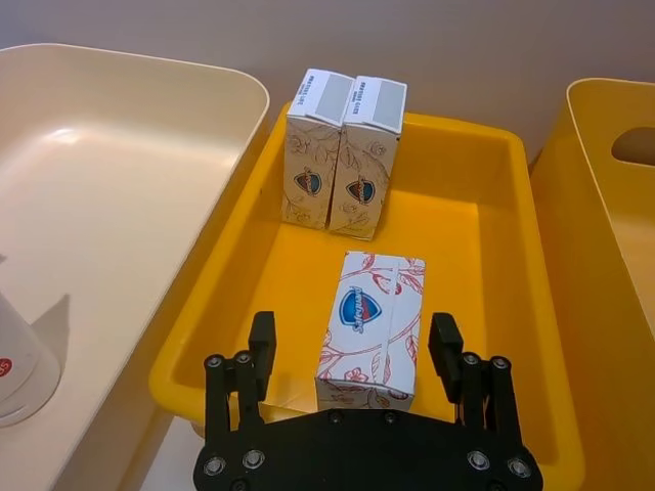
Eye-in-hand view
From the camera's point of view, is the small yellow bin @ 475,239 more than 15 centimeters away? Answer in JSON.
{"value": true}
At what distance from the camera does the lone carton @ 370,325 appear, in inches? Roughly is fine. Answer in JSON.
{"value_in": 6}
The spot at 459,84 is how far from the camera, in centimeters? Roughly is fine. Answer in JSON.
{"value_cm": 29}
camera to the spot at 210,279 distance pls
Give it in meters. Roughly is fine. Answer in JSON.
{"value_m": 0.20}
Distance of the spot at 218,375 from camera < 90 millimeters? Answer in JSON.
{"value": false}
